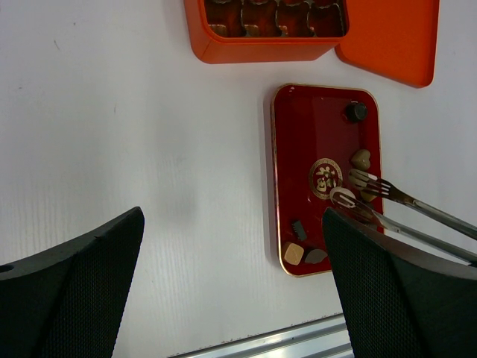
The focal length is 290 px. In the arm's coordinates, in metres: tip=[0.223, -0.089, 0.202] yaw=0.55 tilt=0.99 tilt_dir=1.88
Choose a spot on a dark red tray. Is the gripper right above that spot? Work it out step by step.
Dark red tray: pixel (315, 138)
Going straight down, the gripper lands at: (176, 208)
Offset right in the picture ≈ 0.182 m
Offset up in the picture ≈ 0.092 m
Picture right, in the arm's axes = (cos(yaw), sin(yaw)) = (cos(0.55), sin(0.55)) = (0.853, 0.523)
Picture up, in the arm's axes = (-sin(yaw), cos(yaw)) = (-0.523, 0.853)
Move = offset right × picture right + offset up × picture up = 0.182 × (0.853, 0.523) + 0.092 × (-0.523, 0.853) = (0.107, 0.174) m
New position = tip + move = (0.223, -0.089) + (0.107, 0.174) = (0.330, 0.085) m
Length of the move = √(0.107² + 0.174²) = 0.204 m
Lined up (within 0.02 m)? 0.204 ≥ 0.02, so no
